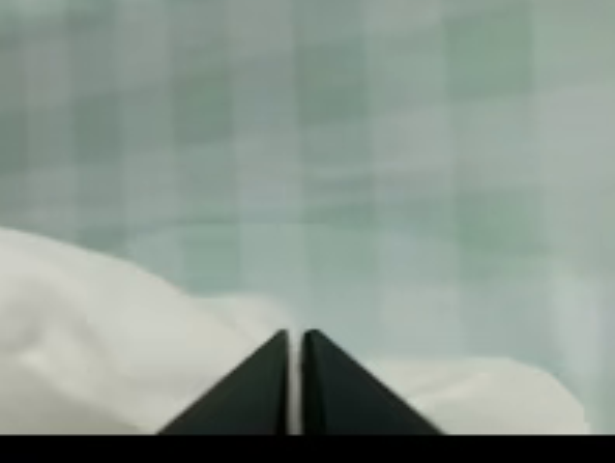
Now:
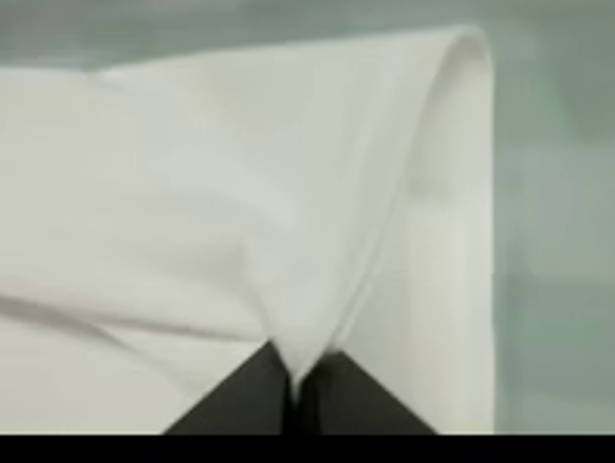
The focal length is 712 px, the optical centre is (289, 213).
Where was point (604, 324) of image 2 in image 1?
out of view
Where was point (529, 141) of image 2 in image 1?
out of view
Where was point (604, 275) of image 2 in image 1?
out of view
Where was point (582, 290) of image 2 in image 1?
out of view
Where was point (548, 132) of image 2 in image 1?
out of view
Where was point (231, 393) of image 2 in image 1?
on the gripper
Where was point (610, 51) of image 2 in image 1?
out of view
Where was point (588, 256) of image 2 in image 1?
out of view
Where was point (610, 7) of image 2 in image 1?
out of view
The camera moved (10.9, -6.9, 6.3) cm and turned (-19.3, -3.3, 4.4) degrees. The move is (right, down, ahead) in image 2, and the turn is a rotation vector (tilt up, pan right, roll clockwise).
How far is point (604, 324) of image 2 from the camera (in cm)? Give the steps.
Match in image 1: out of view, so can't triangulate
Estimated depth ≈ 21.0 cm
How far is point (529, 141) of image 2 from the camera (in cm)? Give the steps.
Match in image 1: out of view, so can't triangulate
Estimated depth ≈ 20.6 cm
